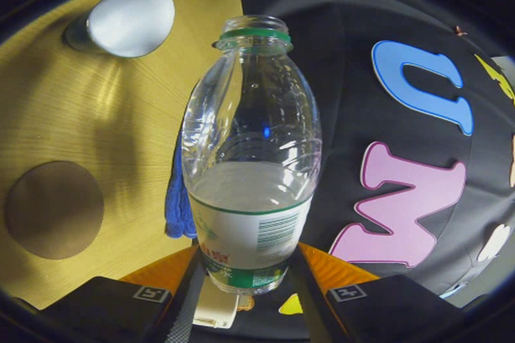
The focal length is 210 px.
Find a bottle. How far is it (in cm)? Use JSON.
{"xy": [250, 137], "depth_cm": 8.1}
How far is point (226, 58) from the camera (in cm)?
7.9
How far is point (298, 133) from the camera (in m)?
0.082
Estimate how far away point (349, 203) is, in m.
0.505
